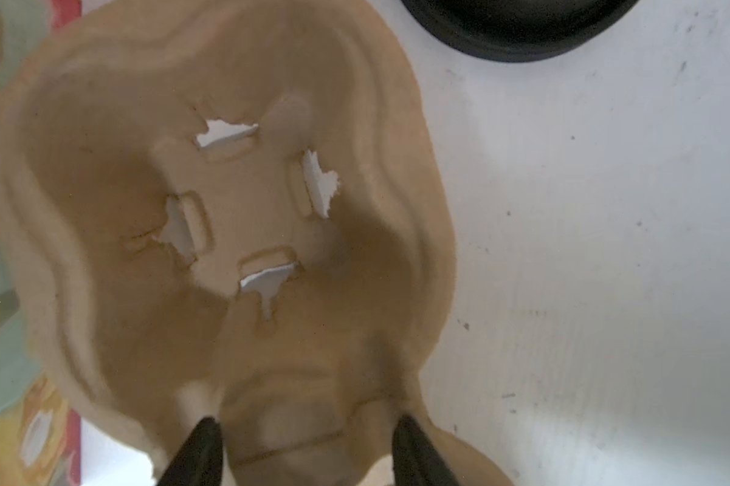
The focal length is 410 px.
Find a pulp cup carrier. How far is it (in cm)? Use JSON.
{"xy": [228, 205], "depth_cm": 13.8}
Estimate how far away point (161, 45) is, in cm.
9.6
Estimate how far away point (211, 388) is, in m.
0.108
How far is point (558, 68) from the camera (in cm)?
13.3
